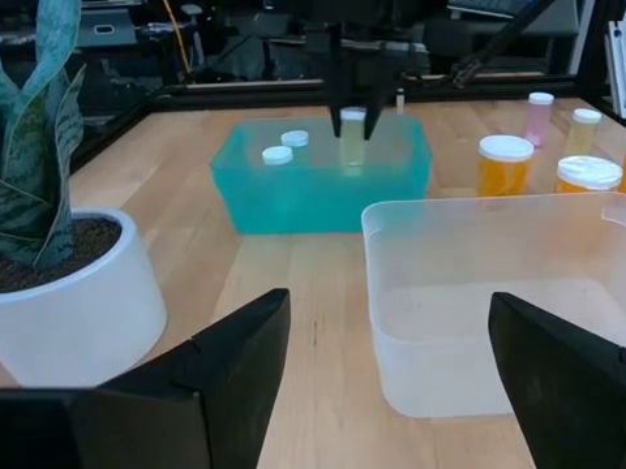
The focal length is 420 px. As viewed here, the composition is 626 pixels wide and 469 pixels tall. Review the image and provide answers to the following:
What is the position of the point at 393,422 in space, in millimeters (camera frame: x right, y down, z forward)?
(45, 104, 228)

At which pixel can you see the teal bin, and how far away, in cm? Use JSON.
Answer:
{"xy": [324, 202], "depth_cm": 37.2}

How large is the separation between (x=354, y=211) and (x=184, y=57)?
227.1 centimetres

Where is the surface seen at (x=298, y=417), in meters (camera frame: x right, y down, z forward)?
(-0.008, 0.104, 0.239)

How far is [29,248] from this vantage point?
0.246 metres

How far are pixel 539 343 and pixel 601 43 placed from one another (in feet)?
2.492

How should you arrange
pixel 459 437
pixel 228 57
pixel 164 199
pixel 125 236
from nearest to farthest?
pixel 459 437 → pixel 125 236 → pixel 164 199 → pixel 228 57

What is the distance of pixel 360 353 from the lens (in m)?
0.273

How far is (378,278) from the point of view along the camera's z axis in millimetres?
307

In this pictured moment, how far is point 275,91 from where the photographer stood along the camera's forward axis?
30.38 inches

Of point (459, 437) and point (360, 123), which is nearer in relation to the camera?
point (459, 437)

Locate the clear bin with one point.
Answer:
(558, 300)

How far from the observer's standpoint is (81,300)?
243 mm

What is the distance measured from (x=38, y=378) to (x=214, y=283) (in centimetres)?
12.7

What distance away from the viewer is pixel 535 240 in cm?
29.8

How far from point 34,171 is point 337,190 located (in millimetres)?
211

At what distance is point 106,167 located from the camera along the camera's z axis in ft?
1.870

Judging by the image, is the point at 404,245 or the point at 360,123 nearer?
the point at 404,245

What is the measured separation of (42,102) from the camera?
217mm
